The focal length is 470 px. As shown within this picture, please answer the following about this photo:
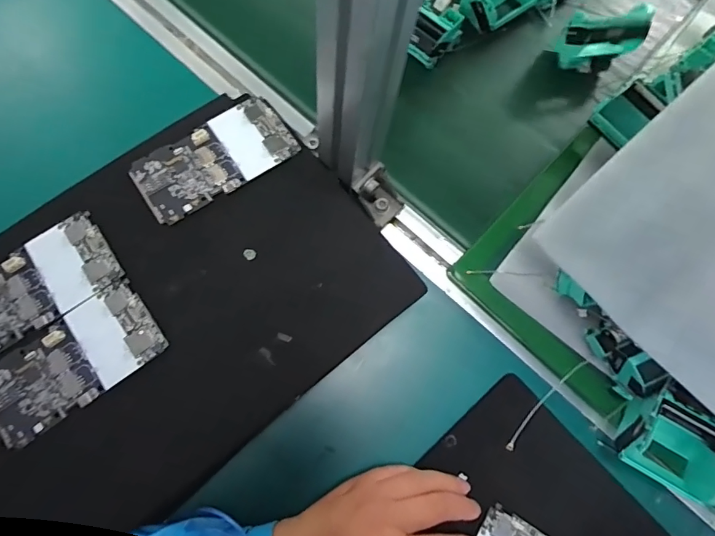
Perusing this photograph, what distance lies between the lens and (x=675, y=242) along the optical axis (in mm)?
345

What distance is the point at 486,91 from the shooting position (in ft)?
1.63

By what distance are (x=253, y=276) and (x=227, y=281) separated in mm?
20

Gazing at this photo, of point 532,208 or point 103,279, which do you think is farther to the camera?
point 532,208

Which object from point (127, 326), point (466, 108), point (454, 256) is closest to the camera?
point (127, 326)

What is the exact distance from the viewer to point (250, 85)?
475 millimetres

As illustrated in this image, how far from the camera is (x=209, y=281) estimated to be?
1.173ft

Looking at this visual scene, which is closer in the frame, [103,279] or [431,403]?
[103,279]

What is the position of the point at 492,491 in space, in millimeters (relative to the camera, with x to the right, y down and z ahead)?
(107, 179, 383)

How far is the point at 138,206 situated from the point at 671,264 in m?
0.40

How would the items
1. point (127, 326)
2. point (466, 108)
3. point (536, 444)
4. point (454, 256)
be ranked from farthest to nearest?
point (466, 108) → point (454, 256) → point (536, 444) → point (127, 326)

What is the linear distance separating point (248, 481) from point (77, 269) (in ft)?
0.71

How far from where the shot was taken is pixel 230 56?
1.605 feet

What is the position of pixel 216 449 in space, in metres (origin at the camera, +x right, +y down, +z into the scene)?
(-0.106, 0.136, 0.340)

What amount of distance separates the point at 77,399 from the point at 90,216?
143 mm

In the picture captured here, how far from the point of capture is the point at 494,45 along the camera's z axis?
51.2 centimetres

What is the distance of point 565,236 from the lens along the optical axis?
34.7 centimetres

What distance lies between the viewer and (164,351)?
1.115 feet

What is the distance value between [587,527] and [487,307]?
0.19 m

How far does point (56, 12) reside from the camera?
0.76 metres

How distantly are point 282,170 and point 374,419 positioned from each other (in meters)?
0.23

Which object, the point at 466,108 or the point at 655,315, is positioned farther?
the point at 466,108

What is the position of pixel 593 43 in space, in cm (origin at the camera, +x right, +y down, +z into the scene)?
(22.7, -21.8, 47.2)
